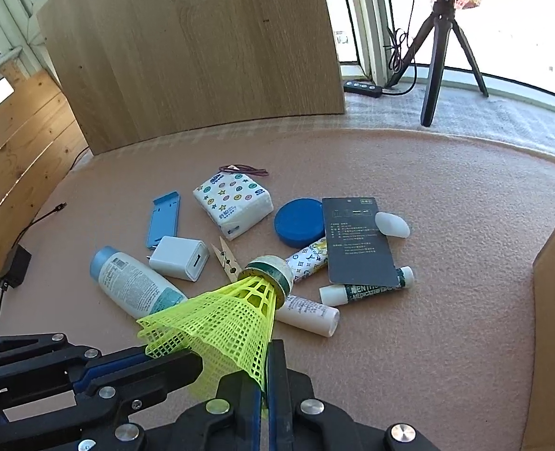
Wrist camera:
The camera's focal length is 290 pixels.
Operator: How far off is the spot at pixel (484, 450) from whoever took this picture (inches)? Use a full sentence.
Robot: The camera sees the spot at pixel (484, 450) at a depth of 4.2 in.
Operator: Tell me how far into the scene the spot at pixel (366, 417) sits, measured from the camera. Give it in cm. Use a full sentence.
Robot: The camera is separated from the spot at pixel (366, 417) by 14.9 cm.
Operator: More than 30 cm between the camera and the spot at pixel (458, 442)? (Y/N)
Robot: N
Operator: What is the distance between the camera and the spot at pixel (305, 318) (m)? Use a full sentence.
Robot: Seen from the camera, the spot at pixel (305, 318) lies at a depth of 0.188 m.
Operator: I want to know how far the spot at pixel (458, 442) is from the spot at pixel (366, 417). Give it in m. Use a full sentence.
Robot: Measured point to point, the spot at pixel (458, 442) and the spot at pixel (366, 417) are 0.068 m apart.
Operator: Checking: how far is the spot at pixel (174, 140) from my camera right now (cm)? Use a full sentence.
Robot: The range from the camera to the spot at pixel (174, 140) is 47.0 cm.
